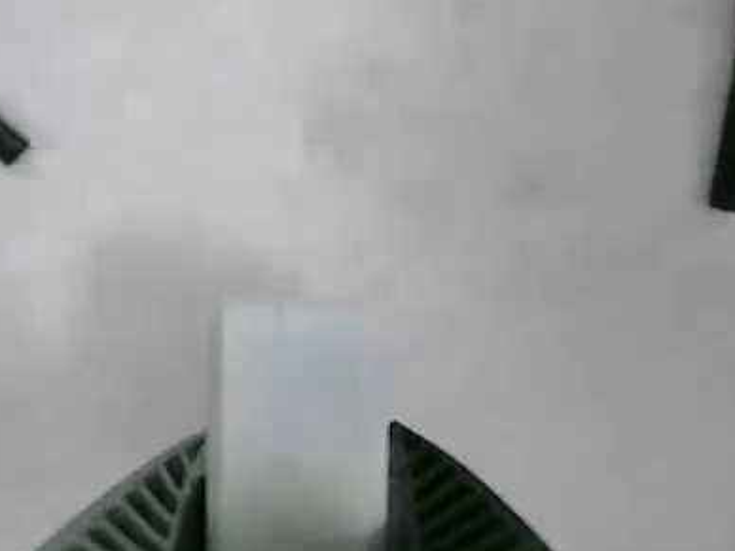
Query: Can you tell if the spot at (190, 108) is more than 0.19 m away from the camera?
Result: No
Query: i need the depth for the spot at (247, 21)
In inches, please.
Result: 4.5 in
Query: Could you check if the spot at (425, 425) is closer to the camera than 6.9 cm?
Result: No
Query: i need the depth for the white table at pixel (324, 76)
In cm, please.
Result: 11.8 cm
